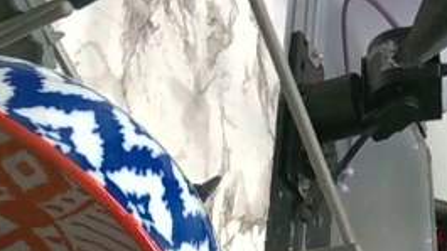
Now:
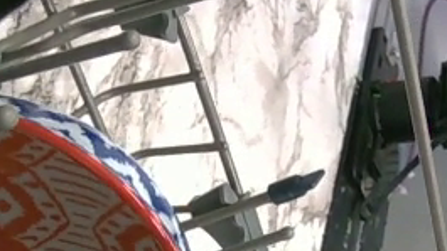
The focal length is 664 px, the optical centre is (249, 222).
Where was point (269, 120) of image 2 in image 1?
[191, 136]
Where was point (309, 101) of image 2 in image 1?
[232, 112]
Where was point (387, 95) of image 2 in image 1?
[314, 96]
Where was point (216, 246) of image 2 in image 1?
out of view
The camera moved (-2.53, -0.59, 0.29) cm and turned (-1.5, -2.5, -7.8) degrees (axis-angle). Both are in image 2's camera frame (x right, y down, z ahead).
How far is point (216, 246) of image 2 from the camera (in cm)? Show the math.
In image 1: out of view, so can't triangulate
Depth by eye ~ 40.3 cm
